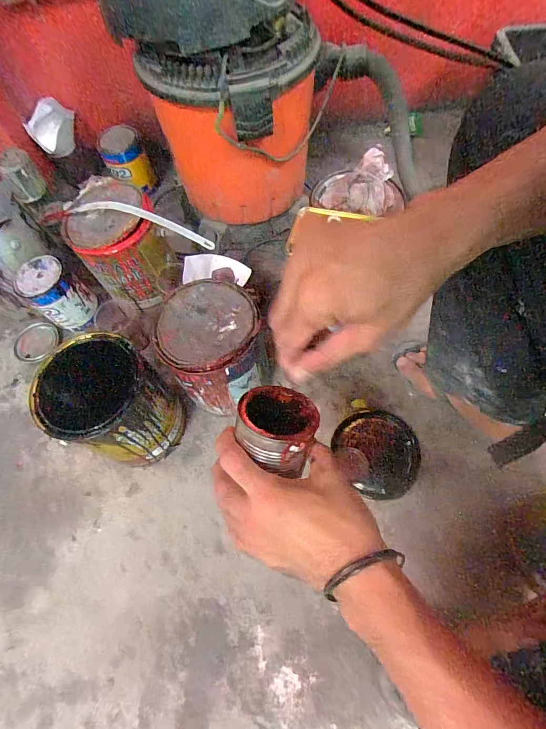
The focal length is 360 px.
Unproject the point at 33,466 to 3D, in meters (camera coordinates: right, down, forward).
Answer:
(-0.417, 0.178, 0.633)

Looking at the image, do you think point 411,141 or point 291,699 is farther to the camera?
point 411,141

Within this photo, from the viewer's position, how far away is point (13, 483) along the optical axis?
0.62 m

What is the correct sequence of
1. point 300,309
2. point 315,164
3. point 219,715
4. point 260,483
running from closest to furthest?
point 300,309 < point 260,483 < point 219,715 < point 315,164

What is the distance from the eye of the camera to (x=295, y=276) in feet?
0.77

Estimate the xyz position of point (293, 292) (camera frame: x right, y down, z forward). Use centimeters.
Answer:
(1.3, -4.7, 23.7)

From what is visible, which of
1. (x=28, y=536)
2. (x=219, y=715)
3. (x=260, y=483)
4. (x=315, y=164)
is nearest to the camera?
(x=260, y=483)

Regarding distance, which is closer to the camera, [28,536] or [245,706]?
[245,706]

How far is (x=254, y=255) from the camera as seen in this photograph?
33.25 inches

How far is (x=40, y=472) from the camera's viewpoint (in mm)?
629

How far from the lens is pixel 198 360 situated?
50.3cm

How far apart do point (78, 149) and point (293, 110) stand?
564 mm

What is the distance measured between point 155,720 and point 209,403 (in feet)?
1.40

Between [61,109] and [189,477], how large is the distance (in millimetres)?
849

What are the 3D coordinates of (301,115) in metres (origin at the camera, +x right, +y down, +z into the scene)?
(0.049, -0.425, 0.622)

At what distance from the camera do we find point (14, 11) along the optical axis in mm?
659

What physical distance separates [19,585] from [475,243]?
73.1 cm

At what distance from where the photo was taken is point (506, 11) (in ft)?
2.42

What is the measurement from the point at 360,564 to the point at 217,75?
63.6cm

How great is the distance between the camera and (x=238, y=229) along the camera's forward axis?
0.81 m

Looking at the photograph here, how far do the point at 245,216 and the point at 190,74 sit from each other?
0.27 m

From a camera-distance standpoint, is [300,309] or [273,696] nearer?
[300,309]

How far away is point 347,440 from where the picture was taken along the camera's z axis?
0.64 meters
